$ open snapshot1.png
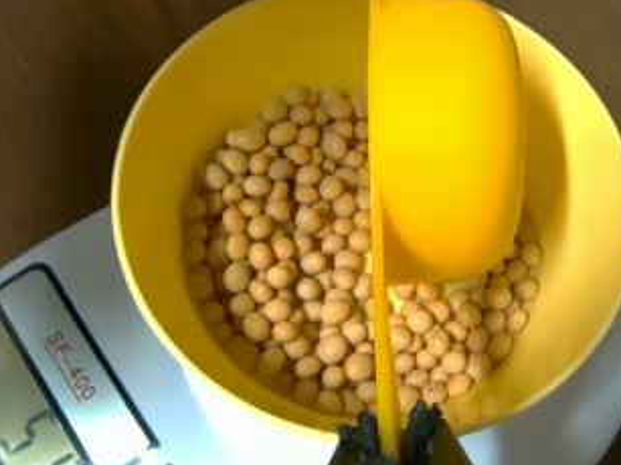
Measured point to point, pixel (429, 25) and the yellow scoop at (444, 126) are 2.1 cm apart.
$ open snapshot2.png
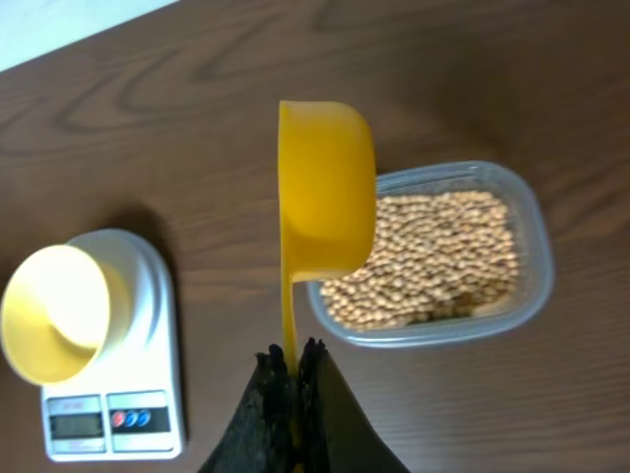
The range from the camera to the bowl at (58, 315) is 39.0 cm.
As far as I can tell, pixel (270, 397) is 7.7 cm from the camera.
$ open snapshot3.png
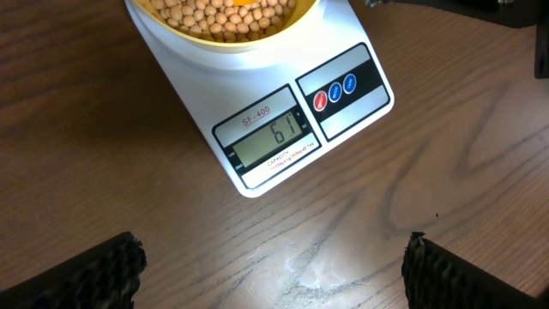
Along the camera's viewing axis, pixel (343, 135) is 22.6 cm out.
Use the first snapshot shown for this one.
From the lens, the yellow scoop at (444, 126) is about 11.7 cm away.
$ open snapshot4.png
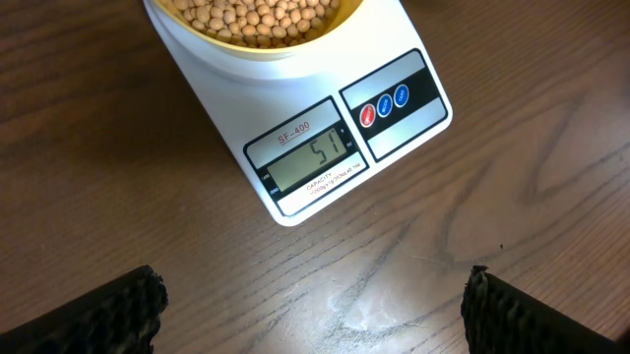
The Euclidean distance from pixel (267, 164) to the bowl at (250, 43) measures 7.1 cm.
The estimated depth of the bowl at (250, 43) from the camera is 17.1 cm.
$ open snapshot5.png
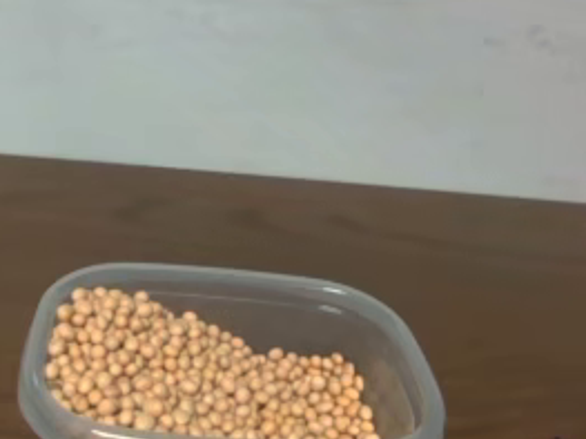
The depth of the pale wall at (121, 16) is 55.6 cm.
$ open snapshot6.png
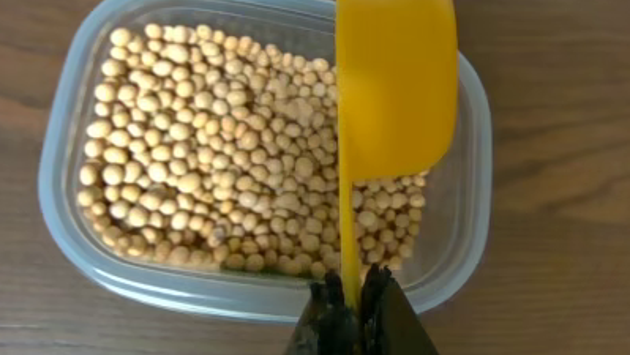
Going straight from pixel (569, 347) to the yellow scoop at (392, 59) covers 23.0 cm.
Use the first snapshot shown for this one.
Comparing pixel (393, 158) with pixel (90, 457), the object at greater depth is pixel (90, 457).
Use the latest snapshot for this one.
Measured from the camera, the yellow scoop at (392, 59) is 11.2 cm away.
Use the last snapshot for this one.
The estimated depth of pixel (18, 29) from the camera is 24.4 cm.
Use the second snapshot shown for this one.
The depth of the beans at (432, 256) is 32.3 cm.
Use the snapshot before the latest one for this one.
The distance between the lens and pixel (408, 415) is 28.5 cm.
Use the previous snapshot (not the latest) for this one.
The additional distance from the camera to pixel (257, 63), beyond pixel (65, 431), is 36.7 cm.
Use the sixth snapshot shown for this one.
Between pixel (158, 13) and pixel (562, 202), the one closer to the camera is pixel (158, 13).
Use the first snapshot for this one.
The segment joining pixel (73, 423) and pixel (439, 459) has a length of 14.0 cm.
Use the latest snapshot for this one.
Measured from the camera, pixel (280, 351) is 24.4 cm away.
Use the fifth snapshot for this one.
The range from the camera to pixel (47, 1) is 53.9 cm.
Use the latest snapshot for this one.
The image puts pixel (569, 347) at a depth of 27.1 cm.
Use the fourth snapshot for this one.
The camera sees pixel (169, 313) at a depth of 20.9 cm.
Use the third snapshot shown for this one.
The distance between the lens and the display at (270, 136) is 21.0 cm.
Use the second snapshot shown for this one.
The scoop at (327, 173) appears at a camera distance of 10.8 cm.
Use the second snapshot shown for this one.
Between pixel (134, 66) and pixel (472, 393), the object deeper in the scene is pixel (134, 66).
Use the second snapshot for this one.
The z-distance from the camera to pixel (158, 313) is 39.1 cm.
